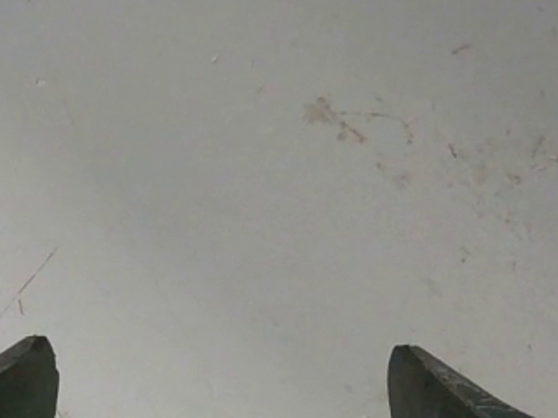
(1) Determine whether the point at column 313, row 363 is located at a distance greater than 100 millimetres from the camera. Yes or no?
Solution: Yes
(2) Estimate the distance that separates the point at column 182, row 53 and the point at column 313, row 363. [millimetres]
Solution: 130 millimetres
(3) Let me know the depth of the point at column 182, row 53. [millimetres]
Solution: 279 millimetres
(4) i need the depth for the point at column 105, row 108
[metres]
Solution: 0.280 metres
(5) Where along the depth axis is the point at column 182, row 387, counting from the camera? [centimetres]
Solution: 29.5 centimetres
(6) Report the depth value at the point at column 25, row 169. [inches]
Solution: 11.0 inches
